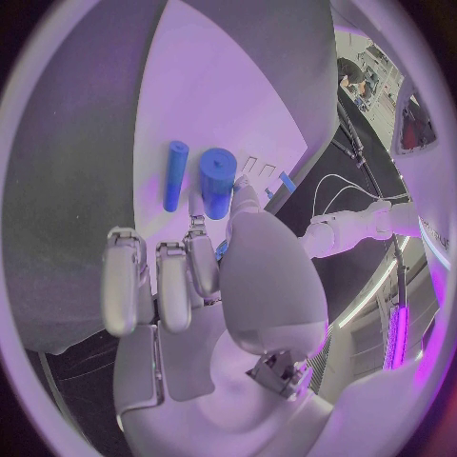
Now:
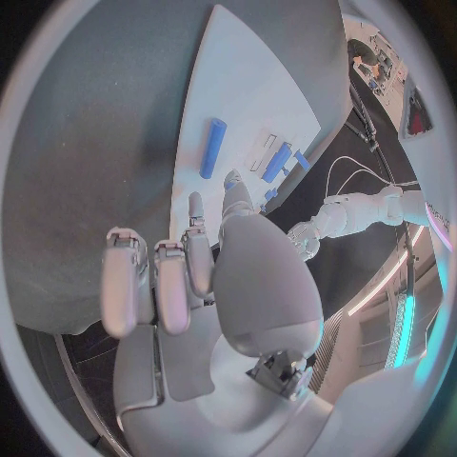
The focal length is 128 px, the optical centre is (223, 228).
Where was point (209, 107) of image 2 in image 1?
[167, 128]
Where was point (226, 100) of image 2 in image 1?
[189, 118]
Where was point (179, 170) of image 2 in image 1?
[138, 205]
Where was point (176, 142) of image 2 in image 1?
[130, 173]
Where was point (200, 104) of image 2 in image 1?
[154, 125]
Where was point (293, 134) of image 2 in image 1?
[277, 155]
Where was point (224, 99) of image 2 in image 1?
[186, 117]
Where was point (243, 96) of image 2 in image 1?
[212, 112]
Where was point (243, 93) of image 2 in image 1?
[212, 109]
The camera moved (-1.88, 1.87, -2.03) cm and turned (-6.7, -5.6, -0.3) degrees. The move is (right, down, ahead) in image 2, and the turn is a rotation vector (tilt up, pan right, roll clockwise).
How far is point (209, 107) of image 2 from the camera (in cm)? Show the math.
Match in image 1: (167, 128)
Lens distortion: too large to triangulate
Depth ≈ 8.7 cm
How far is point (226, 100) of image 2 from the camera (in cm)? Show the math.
Match in image 1: (189, 118)
Lens distortion: too large to triangulate
Depth ≈ 8.9 cm
